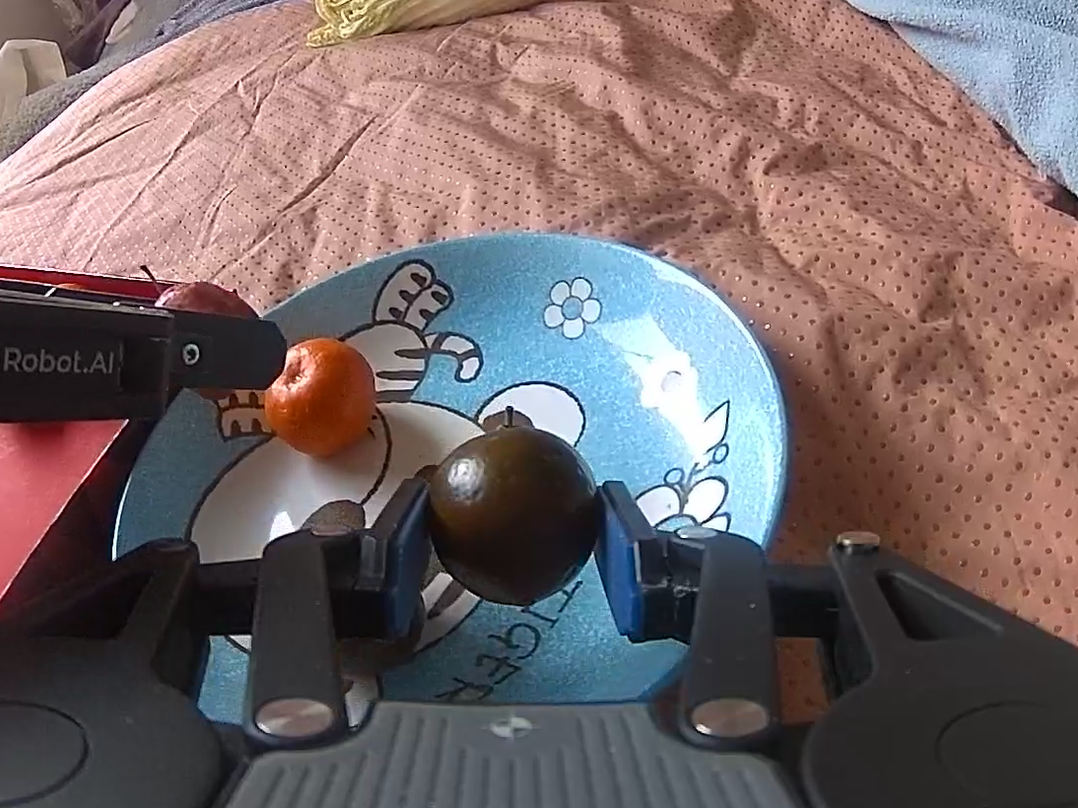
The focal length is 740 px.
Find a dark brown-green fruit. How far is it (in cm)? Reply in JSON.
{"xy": [512, 502], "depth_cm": 12.5}
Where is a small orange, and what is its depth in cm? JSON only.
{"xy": [320, 399], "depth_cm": 23.0}
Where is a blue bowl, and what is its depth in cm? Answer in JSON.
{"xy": [622, 355], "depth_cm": 24.6}
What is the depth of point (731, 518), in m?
0.17
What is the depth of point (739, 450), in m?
0.19
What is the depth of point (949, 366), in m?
0.21
